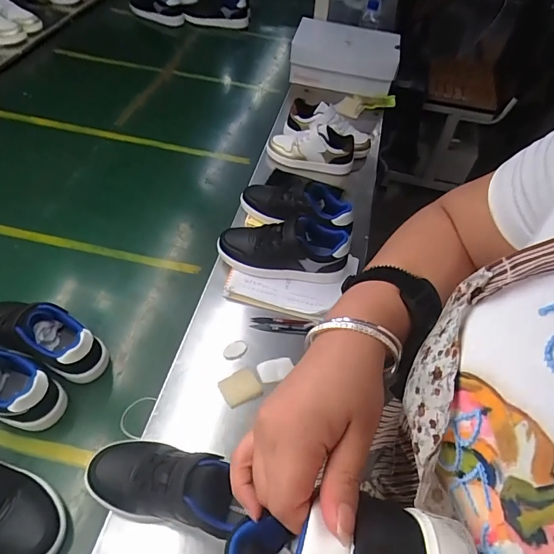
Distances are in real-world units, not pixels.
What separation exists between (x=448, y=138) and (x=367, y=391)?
180.4cm

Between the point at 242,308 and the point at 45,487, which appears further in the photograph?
the point at 242,308

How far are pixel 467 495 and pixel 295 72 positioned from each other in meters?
1.179

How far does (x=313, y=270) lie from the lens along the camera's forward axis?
708mm

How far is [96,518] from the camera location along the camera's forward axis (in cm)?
50.5

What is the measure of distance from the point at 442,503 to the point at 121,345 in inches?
22.58

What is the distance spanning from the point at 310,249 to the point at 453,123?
1330 millimetres

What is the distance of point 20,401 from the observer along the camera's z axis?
1.757 feet

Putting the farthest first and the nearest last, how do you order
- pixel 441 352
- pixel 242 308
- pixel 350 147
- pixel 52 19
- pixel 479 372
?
pixel 52 19 → pixel 350 147 → pixel 242 308 → pixel 441 352 → pixel 479 372

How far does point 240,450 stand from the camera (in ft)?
0.861

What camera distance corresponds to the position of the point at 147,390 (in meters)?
0.645

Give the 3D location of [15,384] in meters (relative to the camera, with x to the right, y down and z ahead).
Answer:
(-0.371, 0.152, 0.597)

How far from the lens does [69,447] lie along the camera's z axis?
573 millimetres

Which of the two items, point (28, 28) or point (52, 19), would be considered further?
point (52, 19)

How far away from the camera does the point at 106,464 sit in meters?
0.495

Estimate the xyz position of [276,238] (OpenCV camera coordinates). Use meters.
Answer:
(0.000, -0.063, 0.689)

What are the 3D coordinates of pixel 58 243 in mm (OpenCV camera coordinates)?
(-413, -63, 797)

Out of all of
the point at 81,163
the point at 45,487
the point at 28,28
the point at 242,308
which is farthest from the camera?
the point at 28,28

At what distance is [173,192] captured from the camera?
122.2 centimetres

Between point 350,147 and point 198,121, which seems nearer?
point 350,147

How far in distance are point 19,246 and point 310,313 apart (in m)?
0.567

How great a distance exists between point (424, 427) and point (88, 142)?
1087 millimetres

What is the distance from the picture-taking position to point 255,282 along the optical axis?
2.368 ft
